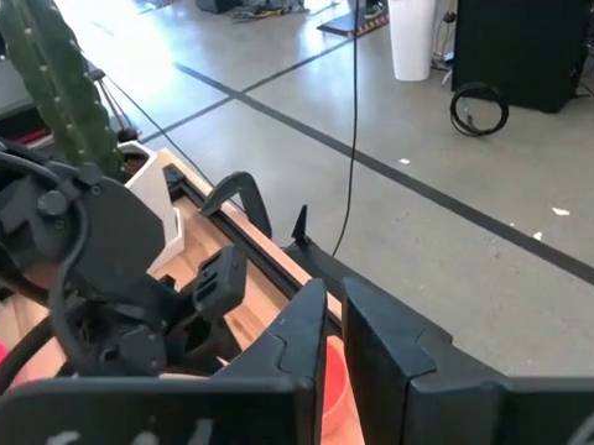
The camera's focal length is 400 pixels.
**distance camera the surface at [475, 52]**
Depth: 2.14 m.

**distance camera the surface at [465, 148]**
Depth: 2.05 m.

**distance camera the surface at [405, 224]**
Depth: 1.75 m.

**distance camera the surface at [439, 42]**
Depth: 2.74 m.

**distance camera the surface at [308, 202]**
Depth: 1.98 m.

